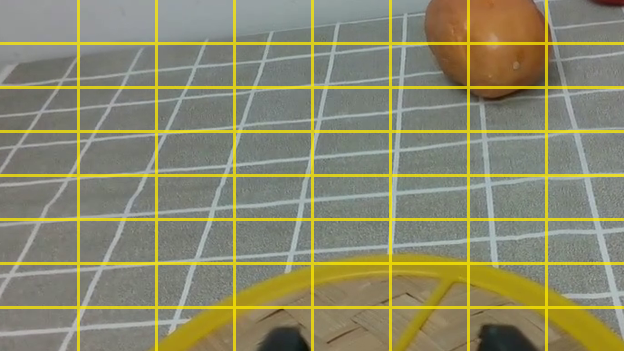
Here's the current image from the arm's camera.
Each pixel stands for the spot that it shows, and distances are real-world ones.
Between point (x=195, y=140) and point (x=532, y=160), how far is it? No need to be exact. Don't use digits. one hundred ninety-two millimetres
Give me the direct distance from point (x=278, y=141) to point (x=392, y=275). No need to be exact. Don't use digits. one hundred forty-eight millimetres
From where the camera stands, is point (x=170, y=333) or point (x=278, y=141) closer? point (x=170, y=333)
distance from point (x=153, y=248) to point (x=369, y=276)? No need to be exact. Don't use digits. one hundred twenty-two millimetres
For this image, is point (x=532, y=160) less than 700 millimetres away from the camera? yes
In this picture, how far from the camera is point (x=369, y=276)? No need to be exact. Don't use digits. three hundred thirty-four millimetres
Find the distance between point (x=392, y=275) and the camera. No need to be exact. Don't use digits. three hundred thirty-one millimetres
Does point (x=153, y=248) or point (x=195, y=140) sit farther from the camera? point (x=195, y=140)
